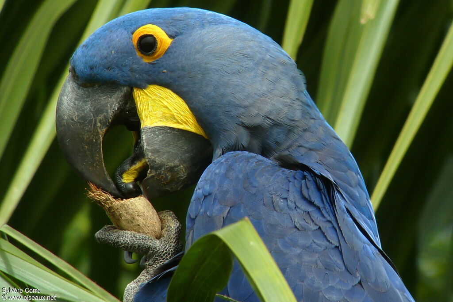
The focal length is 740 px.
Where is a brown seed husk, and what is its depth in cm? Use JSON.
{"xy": [128, 212], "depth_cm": 46.6}
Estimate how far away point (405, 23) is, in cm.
62.7
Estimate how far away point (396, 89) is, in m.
0.641
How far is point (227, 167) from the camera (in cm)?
46.7
